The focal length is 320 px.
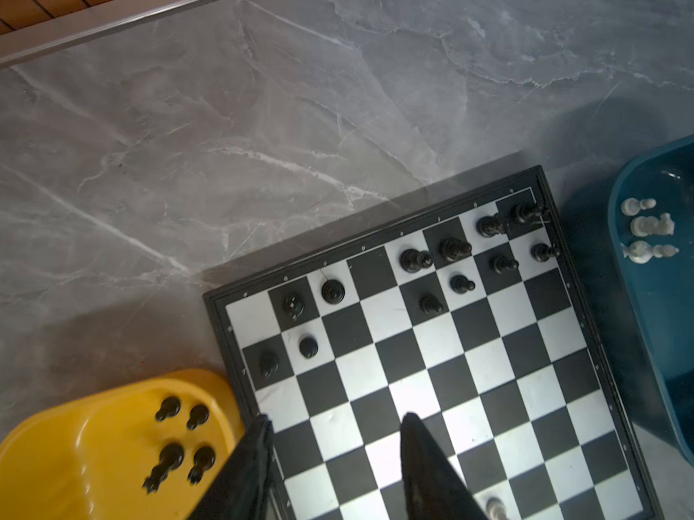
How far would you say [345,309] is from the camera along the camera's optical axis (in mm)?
271

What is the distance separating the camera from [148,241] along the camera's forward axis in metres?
0.28

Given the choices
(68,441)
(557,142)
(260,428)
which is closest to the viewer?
(260,428)

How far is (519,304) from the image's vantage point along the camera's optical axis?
286 mm

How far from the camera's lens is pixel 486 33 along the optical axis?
0.31 metres

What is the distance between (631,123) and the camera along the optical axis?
1.056ft

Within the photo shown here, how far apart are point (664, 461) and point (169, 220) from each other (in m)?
0.51

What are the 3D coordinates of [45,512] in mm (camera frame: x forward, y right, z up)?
(234, -226, -177)

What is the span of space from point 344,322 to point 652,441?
32.0 centimetres

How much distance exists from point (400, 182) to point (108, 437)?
13.04 inches

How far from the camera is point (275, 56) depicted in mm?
291

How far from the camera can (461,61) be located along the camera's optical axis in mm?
307

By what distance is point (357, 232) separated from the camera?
295 mm

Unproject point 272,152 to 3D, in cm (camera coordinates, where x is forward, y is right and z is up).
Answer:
(28.9, -7.0, 9.3)

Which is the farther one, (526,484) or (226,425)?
(526,484)

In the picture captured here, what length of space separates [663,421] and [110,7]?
1.915ft

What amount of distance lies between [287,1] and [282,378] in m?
0.32

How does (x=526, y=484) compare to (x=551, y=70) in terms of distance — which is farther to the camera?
(x=551, y=70)

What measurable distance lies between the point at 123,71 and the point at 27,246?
0.17 meters

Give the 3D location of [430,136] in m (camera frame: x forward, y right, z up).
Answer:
(0.303, 0.078, 0.110)

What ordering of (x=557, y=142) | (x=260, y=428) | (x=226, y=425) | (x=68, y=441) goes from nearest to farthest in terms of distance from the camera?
(x=260, y=428) → (x=226, y=425) → (x=68, y=441) → (x=557, y=142)

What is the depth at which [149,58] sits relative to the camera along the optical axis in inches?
11.04

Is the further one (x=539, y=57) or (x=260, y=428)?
(x=539, y=57)
